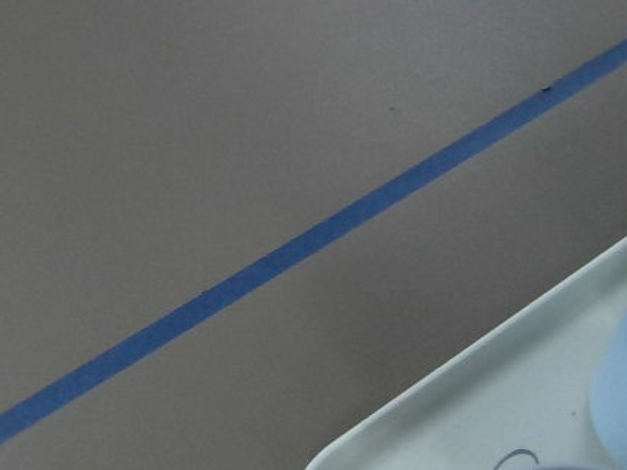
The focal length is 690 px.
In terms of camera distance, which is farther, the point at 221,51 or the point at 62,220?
the point at 221,51

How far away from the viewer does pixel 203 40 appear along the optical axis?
32.1cm

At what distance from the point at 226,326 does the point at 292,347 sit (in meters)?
0.027

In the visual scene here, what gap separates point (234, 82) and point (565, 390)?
7.40 inches

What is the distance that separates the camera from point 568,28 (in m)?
0.307

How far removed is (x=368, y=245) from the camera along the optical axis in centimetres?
26.9

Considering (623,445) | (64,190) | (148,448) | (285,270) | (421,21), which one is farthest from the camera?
(421,21)

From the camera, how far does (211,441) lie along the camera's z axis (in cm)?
24.1

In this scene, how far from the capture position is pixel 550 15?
0.311 meters

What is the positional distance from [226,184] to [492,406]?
0.137 m

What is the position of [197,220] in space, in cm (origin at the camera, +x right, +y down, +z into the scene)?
(-4.6, -0.6, 28.0)

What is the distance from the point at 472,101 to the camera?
29.4cm

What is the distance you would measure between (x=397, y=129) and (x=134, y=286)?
0.409 ft

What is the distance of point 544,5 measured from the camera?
314mm

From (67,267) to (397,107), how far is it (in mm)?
150

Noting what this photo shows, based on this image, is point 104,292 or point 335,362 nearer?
point 335,362

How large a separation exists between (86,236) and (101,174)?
2.9 cm

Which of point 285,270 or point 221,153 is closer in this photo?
point 285,270

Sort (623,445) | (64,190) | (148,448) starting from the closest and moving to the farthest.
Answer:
(623,445) → (148,448) → (64,190)

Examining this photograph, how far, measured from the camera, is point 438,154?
285 millimetres

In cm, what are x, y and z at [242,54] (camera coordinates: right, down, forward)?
(-3.2, -8.1, 31.6)

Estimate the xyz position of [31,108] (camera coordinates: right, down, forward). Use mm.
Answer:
(-122, -55, 312)

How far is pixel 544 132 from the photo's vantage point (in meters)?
0.285
